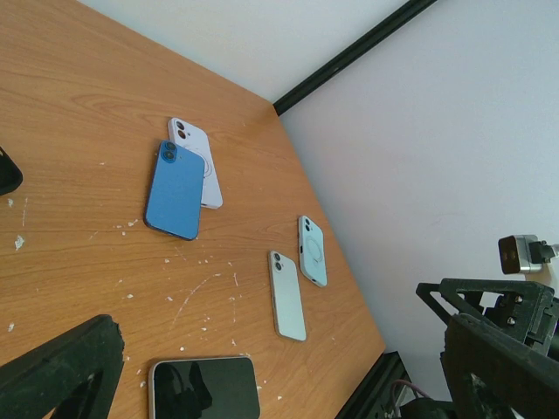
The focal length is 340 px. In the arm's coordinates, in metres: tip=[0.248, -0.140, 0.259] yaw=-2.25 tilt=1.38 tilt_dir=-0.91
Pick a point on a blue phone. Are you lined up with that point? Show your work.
Blue phone: at (173, 205)
Spot straight below the gripper: below the picture
Gap right in the picture ≈ 0.061 m
Gap up in the picture ≈ 0.281 m
Picture right, in the arm's axes = (cos(yaw), sin(yaw)) = (cos(-2.25), sin(-2.25)) = (-0.628, -0.778)
Picture up, in the arm's axes = (-sin(yaw), cos(yaw)) = (0.778, -0.628)
Move = gap right × picture right + gap up × picture up = 0.061 × (-0.628, -0.778) + 0.281 × (0.778, -0.628) = (0.180, -0.224) m
Goal = tip + move = (0.248, -0.140) + (0.180, -0.224) = (0.428, -0.364) m
Length of the move = √(0.180² + (-0.224)²) = 0.287 m
Lined up (within 0.02 m)? 0.287 ≥ 0.02, so no
